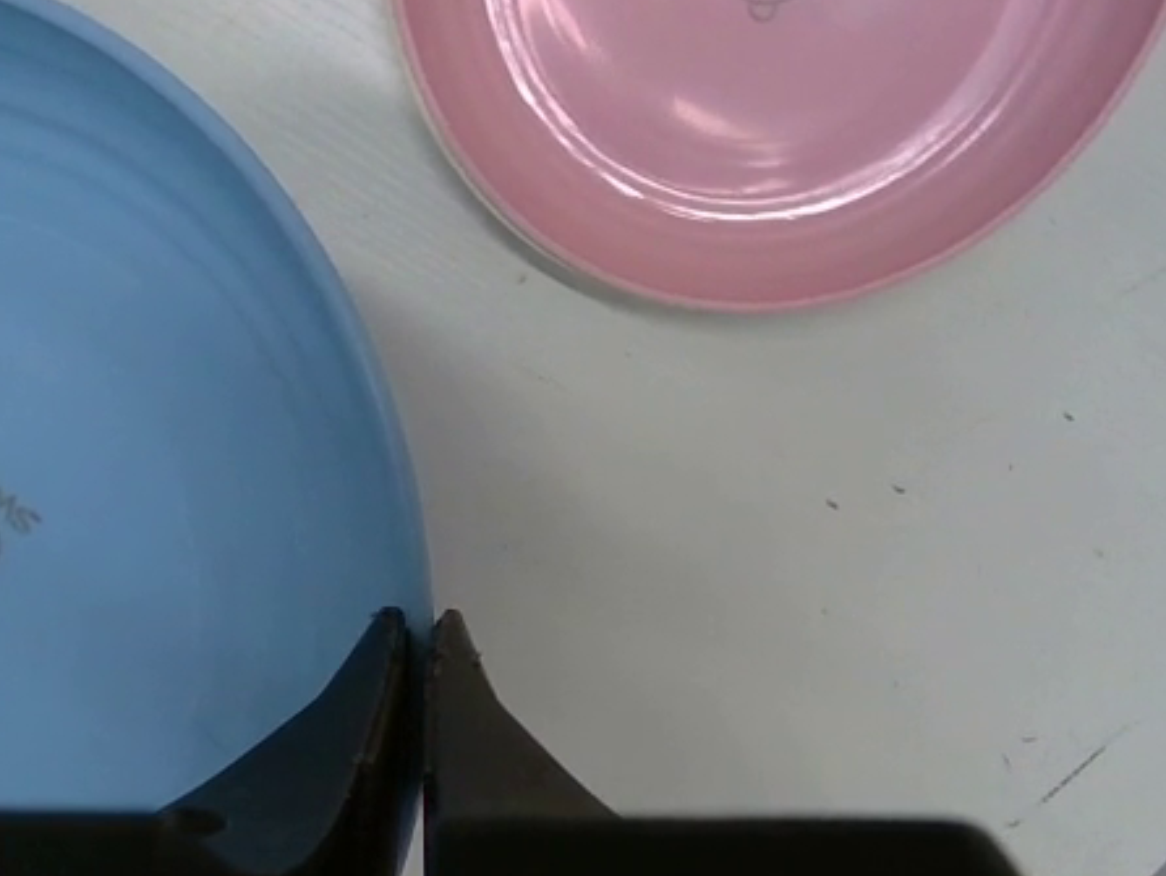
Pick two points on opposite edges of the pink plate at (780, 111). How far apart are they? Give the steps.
Physical size: about 18.6 cm
Edge pixels: (422, 92), (1122, 92)
Apparent size = 1122 - 422 = 700 px
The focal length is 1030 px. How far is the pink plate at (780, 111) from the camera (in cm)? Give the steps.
Distance from the camera = focal length * physical size / apparent size = 1030 * 18.6 / 700 = 27.4 cm
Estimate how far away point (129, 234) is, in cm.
15.6
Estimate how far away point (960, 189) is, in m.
0.30
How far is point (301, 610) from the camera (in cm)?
16.2
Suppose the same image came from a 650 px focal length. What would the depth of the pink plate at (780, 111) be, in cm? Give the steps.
Distance from the camera = focal length * physical size / apparent size = 650 * 18.6 / 700 = 17.3 cm
